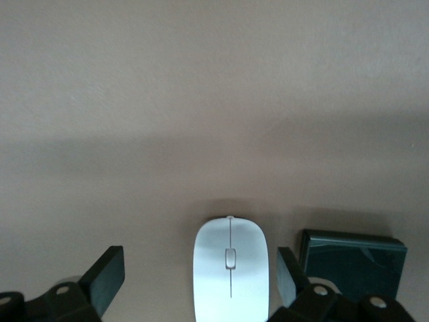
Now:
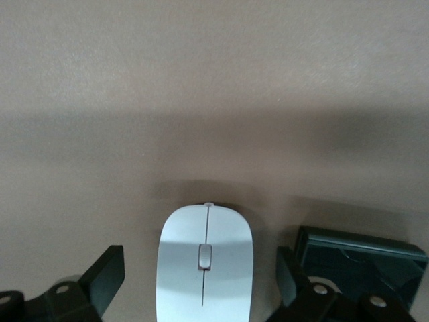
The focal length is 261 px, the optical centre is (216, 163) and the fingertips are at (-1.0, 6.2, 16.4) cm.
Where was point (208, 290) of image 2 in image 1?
[235, 284]
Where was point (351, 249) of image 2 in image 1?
[345, 245]
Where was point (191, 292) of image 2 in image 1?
[221, 286]
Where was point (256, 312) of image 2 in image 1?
[273, 303]
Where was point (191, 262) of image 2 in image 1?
[220, 263]
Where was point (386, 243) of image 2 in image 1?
[373, 239]
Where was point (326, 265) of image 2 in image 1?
[325, 259]
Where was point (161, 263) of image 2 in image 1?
[197, 265]
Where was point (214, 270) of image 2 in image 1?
[238, 269]
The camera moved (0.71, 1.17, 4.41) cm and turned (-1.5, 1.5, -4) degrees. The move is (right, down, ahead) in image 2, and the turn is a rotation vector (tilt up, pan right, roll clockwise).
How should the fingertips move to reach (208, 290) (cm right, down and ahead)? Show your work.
Same point in image 1: (235, 284)
Lens distortion: small
With the camera's turn undone = (235, 284) rotated by (1.5, -1.5, 4) degrees = (220, 276)
Parallax in y = 276 - 290 = -14 px
Pixels from centre = 276 - 163 = 113 px
Depth = (focal length * move down - pixels from centre * move ahead) / parallax = (261 * 1.17 - 113 * 4.41) / (-14) = (305.37 - 498.33) / (-14) = -192.96 / (-14) = 13.8 cm
Right of the camera = (x - centre x) * depth / focal length = (208 - 216) * 13.8 / 261 = -0.4 cm
Down from the camera = (y - centre y) * depth / focal length = (290 - 163) * 13.8 / 261 = 6.7 cm
Offset = (right, down, depth) - fingertips = (-0.4, 6.7, 13.8) - (-1.0, 6.2, 16.4) = (0.6, 0.5, -2.6) cm
If I closed now, would that point be between the fingertips? maybe
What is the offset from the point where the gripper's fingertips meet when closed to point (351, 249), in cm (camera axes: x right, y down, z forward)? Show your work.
Same point in image 1: (345, 245)
Lens distortion: small
With the camera's turn undone = (345, 245) rotated by (1.5, -1.5, 4) degrees = (330, 245)
Parallax in x = 330 - 351 = -21 px
Pixels from centre = 330 - 216 = 114 px
Depth = (focal length * move right - pixels from centre * move ahead) / parallax = (261 * 0.71 - 114 * 4.41) / (-21) = (185.31 - 502.74) / (-21) = -317.43 / (-21) = 15.1 cm
Right of the camera = (x - centre x) * depth / focal length = (351 - 216) * 15.1 / 261 = 7.8 cm
Down from the camera = (y - centre y) * depth / focal length = (249 - 163) * 15.1 / 261 = 5.0 cm
Offset = (right, down, depth) - fingertips = (7.8, 5.0, 15.1) - (-1.0, 6.2, 16.4) = (8.8, -1.2, -1.3) cm
If I closed now, would that point be between the fingertips? no
